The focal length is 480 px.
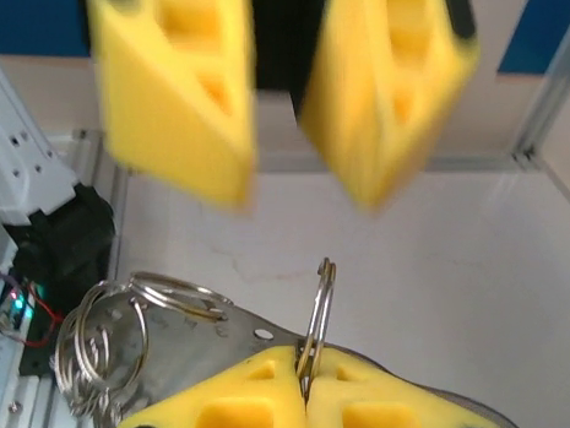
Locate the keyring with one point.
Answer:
(324, 305)

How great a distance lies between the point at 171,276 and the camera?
588 mm

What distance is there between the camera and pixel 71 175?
0.455m

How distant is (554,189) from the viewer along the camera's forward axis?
80.6 cm

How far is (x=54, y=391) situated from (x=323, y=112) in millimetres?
477

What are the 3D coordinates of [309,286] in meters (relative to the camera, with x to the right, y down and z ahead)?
(0.031, 0.089, 0.601)

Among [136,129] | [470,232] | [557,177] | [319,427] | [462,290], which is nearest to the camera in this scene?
[319,427]

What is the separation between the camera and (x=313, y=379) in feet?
0.256

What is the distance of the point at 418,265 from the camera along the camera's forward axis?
2.118 ft

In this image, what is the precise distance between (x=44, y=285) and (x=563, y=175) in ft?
2.753

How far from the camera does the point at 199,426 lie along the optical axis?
6.8 cm

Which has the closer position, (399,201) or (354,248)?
(354,248)

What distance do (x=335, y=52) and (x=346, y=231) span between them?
57.5 centimetres

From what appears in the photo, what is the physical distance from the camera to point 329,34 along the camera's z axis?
0.374 ft

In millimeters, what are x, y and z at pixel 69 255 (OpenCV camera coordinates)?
(-198, 38, 449)

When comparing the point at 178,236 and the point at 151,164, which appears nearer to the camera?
the point at 151,164

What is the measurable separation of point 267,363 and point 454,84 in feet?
0.205

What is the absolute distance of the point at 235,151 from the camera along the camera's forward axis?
0.073 m
